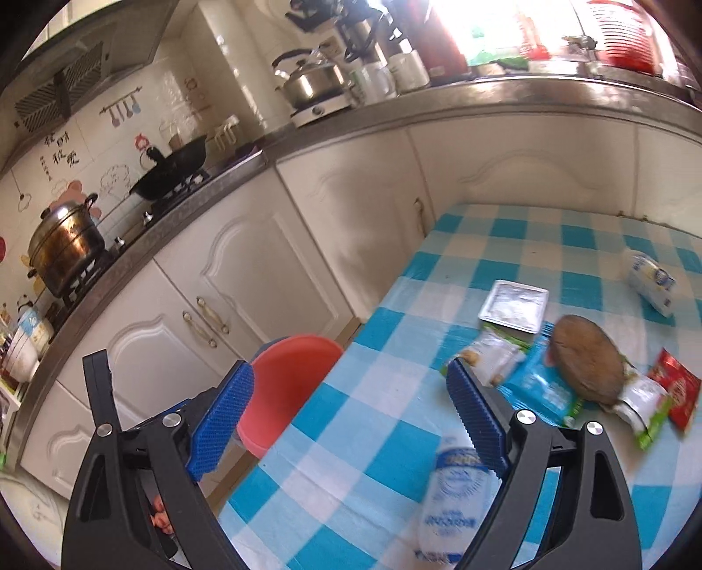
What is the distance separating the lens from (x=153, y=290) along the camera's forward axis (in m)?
0.503

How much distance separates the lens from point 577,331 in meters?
0.166

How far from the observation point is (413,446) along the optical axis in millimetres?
188

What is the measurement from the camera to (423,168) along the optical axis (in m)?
0.459

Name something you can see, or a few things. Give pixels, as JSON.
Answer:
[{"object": "brown shell", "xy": [588, 364]}]

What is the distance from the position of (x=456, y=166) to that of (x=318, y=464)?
0.480 metres

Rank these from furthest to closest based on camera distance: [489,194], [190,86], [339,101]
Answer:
1. [190,86]
2. [339,101]
3. [489,194]

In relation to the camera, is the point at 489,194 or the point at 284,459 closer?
the point at 284,459

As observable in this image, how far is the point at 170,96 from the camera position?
2.413ft

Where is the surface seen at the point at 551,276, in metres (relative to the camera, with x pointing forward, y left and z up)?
(0.256, -0.233, 0.017)

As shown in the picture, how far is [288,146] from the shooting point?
57.6 centimetres

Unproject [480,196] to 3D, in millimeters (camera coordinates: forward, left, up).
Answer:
(431, -230, 170)

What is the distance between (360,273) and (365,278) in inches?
0.82

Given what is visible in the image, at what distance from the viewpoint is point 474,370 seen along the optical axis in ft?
0.643

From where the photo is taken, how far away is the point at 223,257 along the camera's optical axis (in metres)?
0.632

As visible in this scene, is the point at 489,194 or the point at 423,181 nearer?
the point at 489,194

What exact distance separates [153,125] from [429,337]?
125.9cm

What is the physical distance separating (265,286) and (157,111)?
945 mm
